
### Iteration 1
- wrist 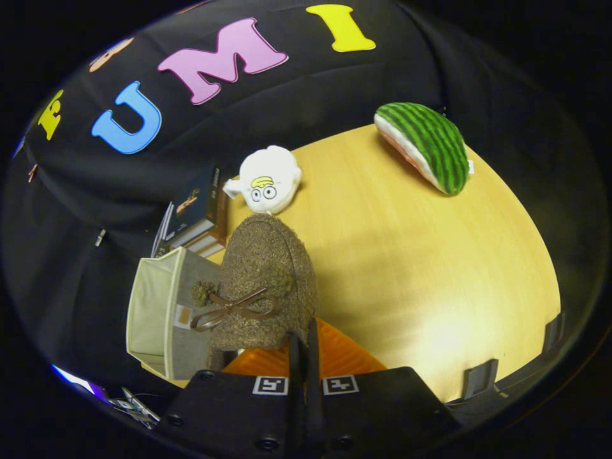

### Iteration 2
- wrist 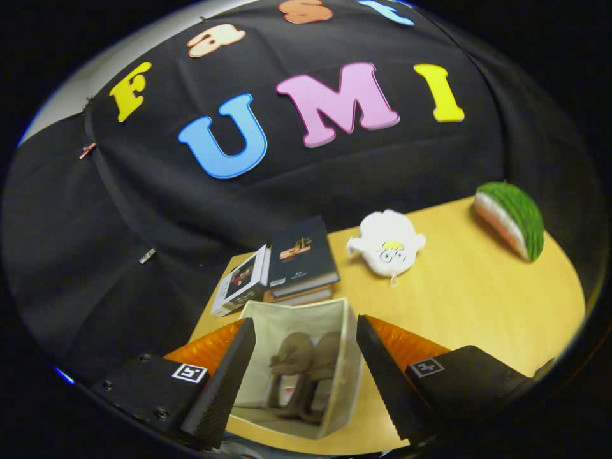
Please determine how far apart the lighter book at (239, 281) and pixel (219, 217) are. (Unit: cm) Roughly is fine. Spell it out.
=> thirty-eight centimetres
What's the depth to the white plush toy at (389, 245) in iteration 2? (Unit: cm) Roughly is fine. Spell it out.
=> forty-six centimetres
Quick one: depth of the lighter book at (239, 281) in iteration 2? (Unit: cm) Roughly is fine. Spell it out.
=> fifty-eight centimetres
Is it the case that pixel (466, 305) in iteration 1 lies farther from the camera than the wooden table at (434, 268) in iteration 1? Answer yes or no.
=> no
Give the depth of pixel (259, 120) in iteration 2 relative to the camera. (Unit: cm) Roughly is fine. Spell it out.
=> sixty-two centimetres
